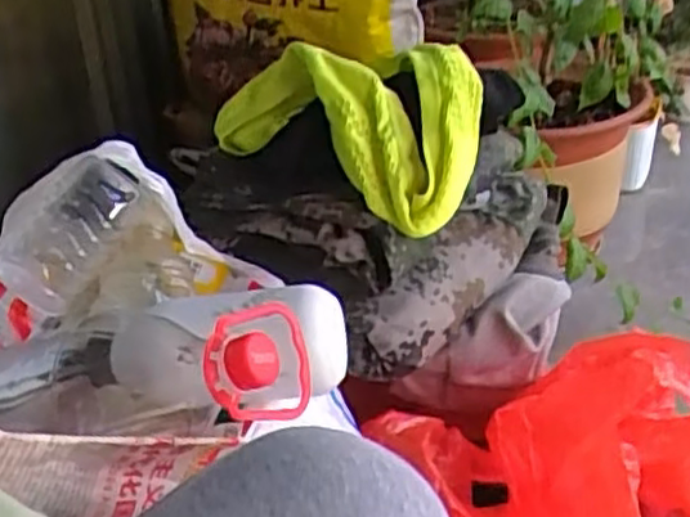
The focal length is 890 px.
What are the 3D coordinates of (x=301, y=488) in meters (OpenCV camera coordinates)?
(-0.018, 0.095, 0.366)

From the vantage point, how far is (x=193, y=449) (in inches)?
19.18

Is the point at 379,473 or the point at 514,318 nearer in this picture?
the point at 379,473

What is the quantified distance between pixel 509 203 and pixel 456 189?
0.512 feet

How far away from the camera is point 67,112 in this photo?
3.881 ft

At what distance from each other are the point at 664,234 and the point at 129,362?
3.471 feet

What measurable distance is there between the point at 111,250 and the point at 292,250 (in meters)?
0.17

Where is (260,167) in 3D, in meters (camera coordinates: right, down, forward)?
(-0.081, -0.087, 0.851)

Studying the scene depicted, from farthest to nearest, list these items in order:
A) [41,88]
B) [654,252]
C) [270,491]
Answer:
[654,252] → [41,88] → [270,491]

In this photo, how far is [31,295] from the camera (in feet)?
2.16

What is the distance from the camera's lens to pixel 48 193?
66.9 centimetres

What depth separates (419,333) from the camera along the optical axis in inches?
28.84

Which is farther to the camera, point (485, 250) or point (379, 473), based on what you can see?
point (485, 250)

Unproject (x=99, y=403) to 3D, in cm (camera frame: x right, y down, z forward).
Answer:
(-17.3, 10.2, 62.3)

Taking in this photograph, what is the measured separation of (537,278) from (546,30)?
59.2 cm

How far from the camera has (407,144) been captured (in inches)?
29.92

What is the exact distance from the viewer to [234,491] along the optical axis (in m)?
0.38

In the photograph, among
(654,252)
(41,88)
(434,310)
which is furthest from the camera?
(654,252)

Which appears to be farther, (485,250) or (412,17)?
(412,17)

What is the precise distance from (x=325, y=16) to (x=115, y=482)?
0.67 meters

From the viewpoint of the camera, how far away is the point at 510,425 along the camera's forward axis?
0.76 m

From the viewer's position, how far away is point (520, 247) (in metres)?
0.84

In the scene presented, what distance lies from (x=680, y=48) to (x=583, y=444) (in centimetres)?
124.9
